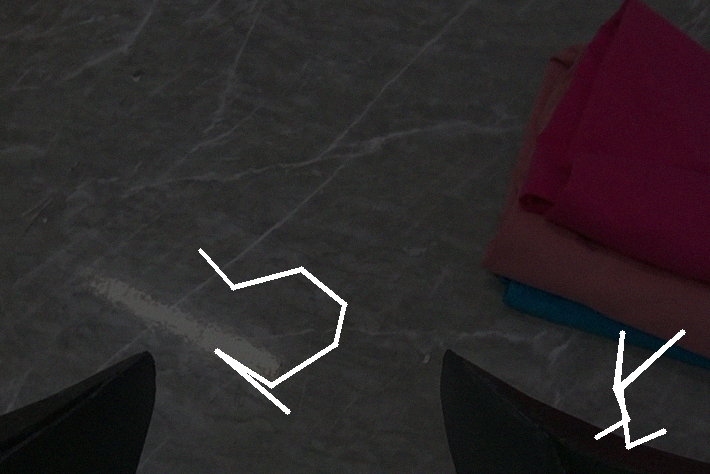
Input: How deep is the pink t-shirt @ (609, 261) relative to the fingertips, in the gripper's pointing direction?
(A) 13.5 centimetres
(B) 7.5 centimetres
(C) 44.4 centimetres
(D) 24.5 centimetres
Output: A
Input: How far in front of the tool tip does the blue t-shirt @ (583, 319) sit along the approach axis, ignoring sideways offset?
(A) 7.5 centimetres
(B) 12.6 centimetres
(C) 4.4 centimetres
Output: B
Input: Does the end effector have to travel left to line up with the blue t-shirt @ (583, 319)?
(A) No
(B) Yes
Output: A
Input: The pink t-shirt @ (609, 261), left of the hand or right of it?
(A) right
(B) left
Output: A
